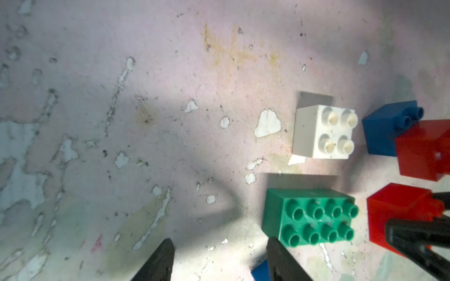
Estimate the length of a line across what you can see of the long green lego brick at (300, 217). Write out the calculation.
True size ≈ 6.6 cm
Edge pixels: (263, 217), (353, 218)
Apparent size = √((353 - 263)² + (218 - 217)²) = 90 px
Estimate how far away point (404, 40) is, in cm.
13.6
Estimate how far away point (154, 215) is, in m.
0.095
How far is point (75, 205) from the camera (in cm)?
8.3
